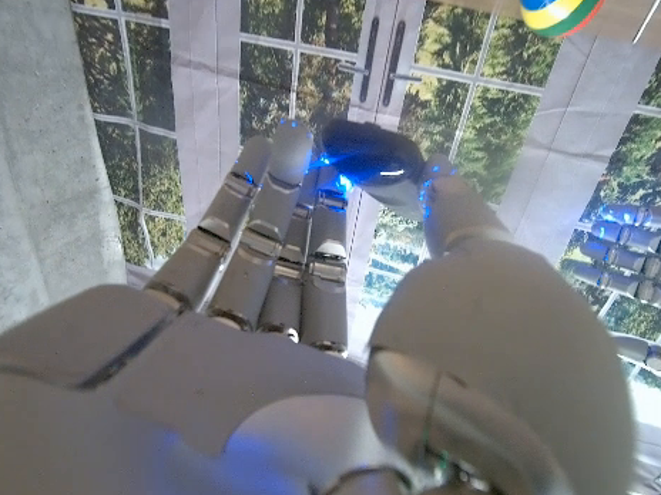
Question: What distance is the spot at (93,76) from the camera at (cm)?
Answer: Around 72.0 cm.

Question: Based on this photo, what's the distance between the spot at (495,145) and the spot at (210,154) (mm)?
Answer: Around 590 mm.

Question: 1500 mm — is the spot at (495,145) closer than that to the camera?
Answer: Yep.

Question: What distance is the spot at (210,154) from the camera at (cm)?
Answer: Around 72.4 cm.

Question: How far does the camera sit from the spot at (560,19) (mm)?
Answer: Around 263 mm.

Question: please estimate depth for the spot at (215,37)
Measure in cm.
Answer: Around 62.6 cm.

